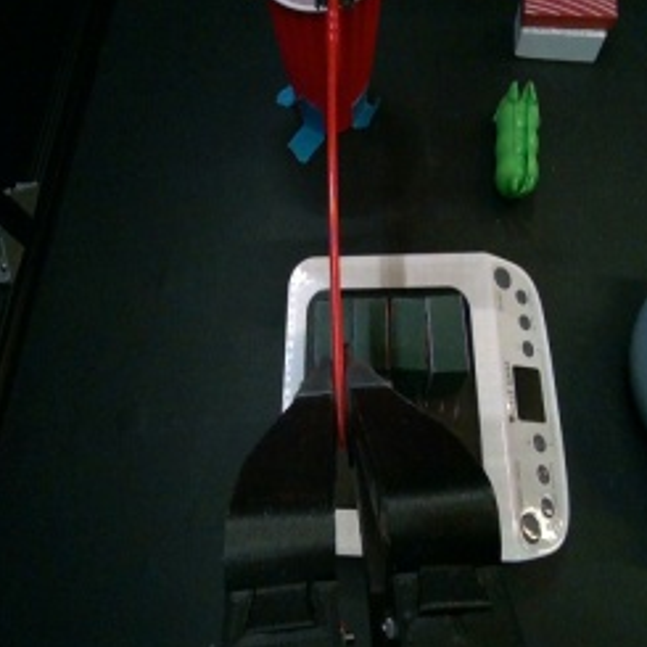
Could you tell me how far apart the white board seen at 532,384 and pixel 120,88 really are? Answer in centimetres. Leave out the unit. 42.0
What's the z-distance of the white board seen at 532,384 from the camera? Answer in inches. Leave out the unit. 10.4
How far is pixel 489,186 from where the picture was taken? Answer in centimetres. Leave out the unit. 34.0
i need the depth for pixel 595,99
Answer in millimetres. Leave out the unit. 357
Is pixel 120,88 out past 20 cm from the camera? Yes
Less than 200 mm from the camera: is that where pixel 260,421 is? No
